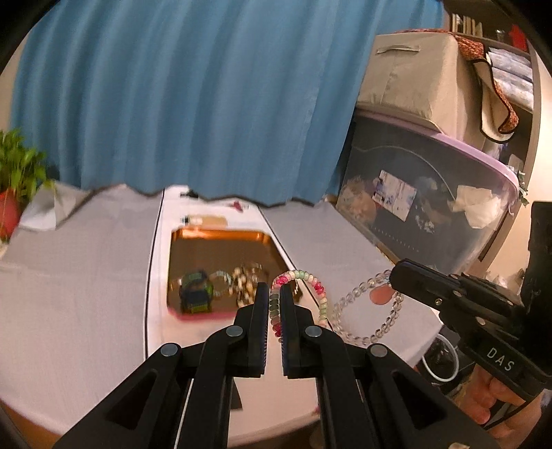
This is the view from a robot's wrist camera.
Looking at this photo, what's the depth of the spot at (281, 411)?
9 in
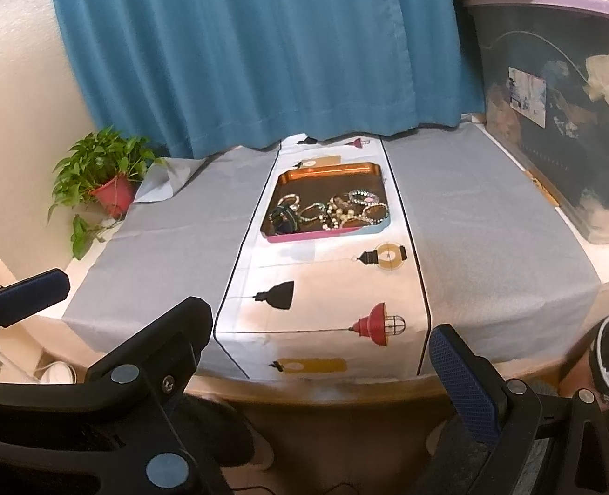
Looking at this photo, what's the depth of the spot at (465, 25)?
22 in
